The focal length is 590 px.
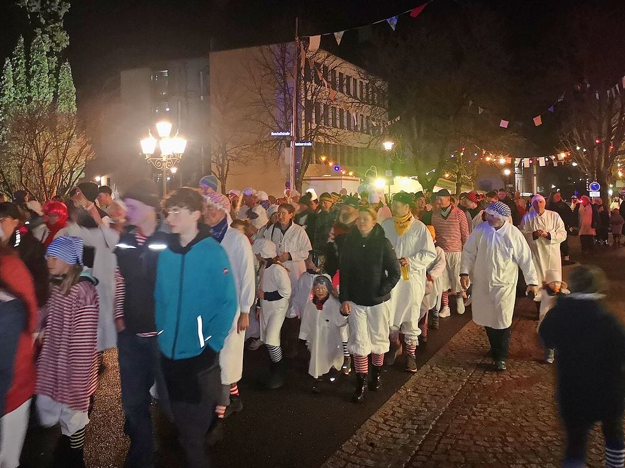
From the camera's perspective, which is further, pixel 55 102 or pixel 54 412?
pixel 55 102

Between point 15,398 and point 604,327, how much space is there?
135 inches

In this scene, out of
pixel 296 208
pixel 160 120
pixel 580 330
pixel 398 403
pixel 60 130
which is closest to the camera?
pixel 580 330

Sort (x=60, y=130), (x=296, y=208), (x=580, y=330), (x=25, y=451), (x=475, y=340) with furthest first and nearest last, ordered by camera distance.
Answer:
(x=60, y=130), (x=296, y=208), (x=475, y=340), (x=25, y=451), (x=580, y=330)

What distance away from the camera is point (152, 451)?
4181 mm

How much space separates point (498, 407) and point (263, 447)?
244 cm

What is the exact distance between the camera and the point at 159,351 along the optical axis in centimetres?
368

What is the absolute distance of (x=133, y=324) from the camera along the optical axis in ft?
13.1

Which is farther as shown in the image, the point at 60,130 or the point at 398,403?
the point at 60,130

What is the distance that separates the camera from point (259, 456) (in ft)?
15.6

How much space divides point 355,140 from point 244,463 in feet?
151

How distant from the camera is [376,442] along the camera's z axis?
5.05 meters

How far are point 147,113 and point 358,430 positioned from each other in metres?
46.1

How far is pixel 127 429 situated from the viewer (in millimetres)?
4324

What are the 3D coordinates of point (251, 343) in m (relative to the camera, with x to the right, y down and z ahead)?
(-0.89, 1.61, 8.66)

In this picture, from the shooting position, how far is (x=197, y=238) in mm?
3589

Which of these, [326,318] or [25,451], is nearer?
[25,451]

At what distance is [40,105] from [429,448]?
1336 inches

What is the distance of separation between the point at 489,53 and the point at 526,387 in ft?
102

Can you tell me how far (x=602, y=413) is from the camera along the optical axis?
366 cm

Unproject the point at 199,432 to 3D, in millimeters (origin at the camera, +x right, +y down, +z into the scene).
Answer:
(-684, 1202, 3563)

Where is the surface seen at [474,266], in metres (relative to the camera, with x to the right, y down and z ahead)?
(2.00, 0.40, 7.30)

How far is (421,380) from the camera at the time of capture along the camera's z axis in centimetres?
672
